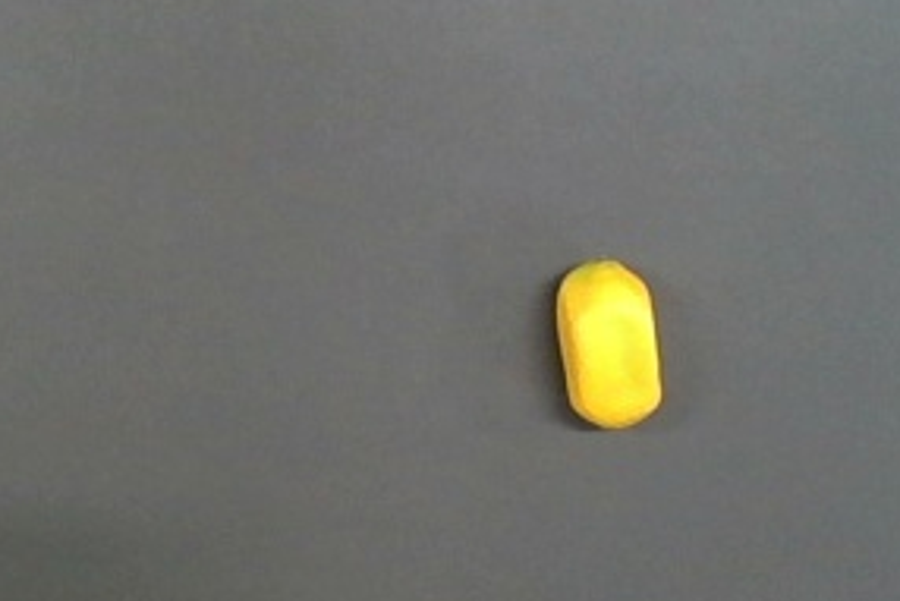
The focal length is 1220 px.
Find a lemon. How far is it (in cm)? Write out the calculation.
Position in the image: (608, 347)
Endpoints: (597, 259), (618, 430)
Size in the image = sqrt((618 - 597)^2 + (430 - 259)^2) = 172 px
Physical size: about 8.5 cm
Depth = focal length * physical size / size in the image = 1220 * 8.5 / 172 = 60.3 cm
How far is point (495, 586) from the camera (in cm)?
64.0
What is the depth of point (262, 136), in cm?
61.0
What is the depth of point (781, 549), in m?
0.636
